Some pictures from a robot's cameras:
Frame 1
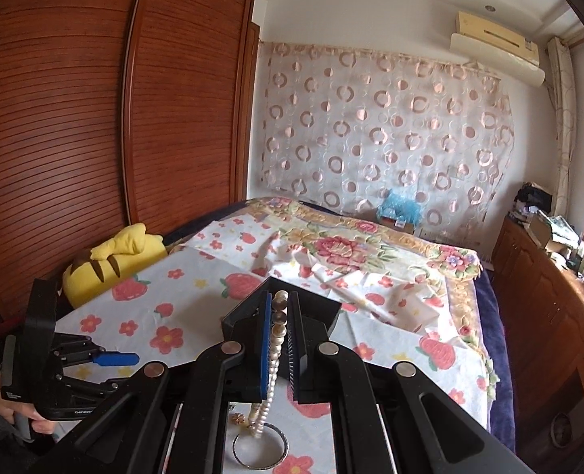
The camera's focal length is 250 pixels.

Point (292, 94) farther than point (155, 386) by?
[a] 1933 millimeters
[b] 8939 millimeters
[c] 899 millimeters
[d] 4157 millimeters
a
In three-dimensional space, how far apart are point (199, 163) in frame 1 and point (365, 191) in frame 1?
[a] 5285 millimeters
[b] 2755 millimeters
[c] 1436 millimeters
c
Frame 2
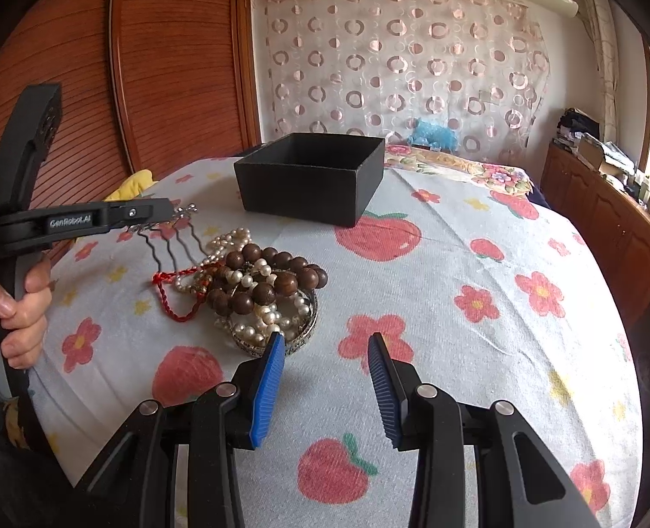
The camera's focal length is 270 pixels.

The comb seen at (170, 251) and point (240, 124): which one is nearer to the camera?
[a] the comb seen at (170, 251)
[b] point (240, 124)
a
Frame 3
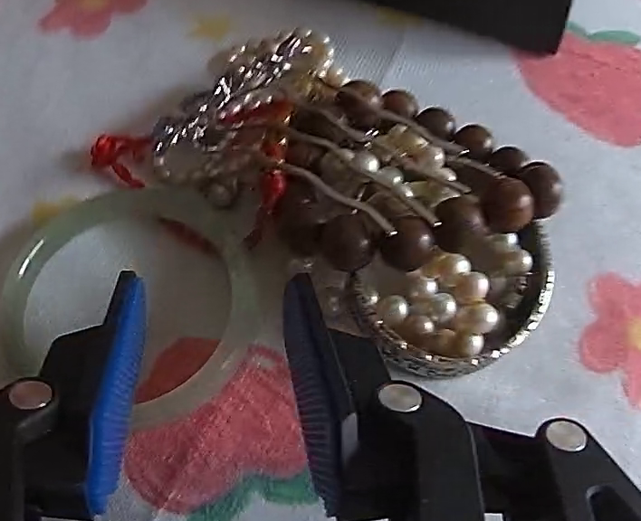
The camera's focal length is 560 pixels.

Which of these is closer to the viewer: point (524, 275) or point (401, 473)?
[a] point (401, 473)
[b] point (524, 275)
a
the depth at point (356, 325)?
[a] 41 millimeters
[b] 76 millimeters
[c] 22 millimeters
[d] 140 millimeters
d
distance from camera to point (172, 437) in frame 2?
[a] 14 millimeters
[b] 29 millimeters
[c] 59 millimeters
c
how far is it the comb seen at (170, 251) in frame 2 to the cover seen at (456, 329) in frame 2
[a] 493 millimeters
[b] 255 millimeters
b
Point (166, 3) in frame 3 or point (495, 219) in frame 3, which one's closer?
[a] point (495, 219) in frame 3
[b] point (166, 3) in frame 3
a
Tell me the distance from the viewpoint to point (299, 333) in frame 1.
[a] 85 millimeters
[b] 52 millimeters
a
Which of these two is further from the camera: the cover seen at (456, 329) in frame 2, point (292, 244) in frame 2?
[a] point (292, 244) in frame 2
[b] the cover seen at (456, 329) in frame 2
a
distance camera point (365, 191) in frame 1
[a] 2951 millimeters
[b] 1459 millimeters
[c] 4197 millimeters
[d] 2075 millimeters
d
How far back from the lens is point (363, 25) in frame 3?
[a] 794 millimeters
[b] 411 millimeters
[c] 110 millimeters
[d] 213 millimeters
d
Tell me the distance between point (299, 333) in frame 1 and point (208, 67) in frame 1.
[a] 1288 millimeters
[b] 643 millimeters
a
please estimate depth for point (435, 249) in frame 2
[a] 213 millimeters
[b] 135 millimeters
a
